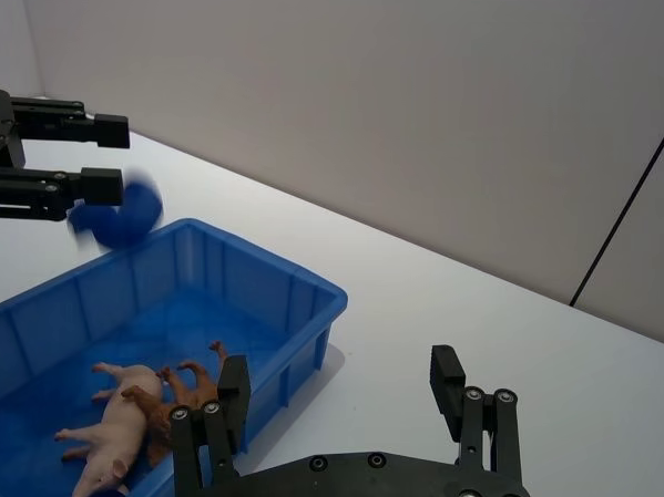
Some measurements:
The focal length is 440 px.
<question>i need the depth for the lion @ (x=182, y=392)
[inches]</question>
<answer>11.7 in</answer>
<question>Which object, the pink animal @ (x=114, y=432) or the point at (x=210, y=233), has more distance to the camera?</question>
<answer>the point at (x=210, y=233)</answer>
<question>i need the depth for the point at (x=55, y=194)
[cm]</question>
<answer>20.0 cm</answer>
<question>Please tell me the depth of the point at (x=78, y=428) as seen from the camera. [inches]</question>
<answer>11.4 in</answer>
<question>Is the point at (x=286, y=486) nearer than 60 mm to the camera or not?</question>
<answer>no</answer>
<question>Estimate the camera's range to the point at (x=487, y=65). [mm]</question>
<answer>445 mm</answer>
